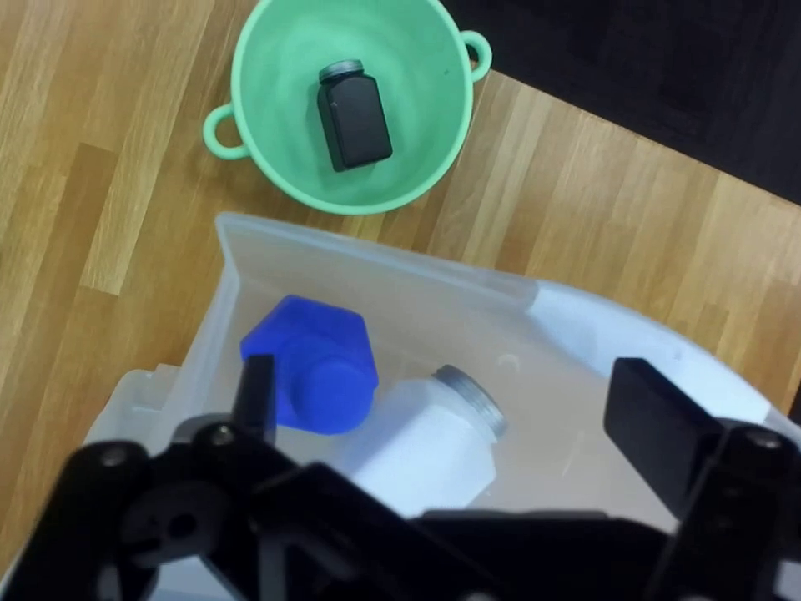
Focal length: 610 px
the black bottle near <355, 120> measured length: 6.9 centimeters
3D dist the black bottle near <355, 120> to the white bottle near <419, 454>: 27.2 centimeters
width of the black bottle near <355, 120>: 4.1 centimeters
